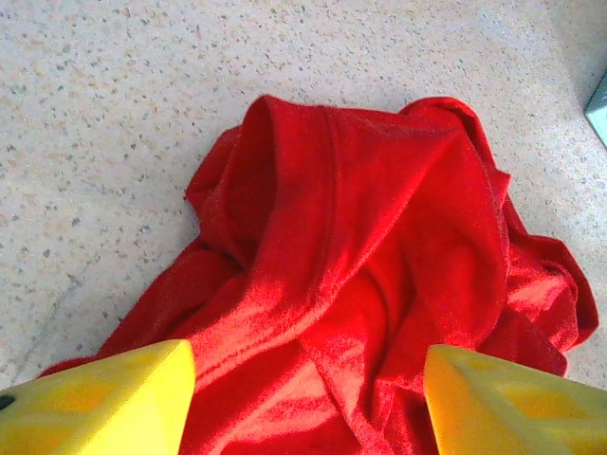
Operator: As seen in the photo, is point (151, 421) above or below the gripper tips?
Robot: below
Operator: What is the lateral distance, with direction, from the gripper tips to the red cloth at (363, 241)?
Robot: 1.7 centimetres to the right
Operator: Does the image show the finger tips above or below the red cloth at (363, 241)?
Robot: below
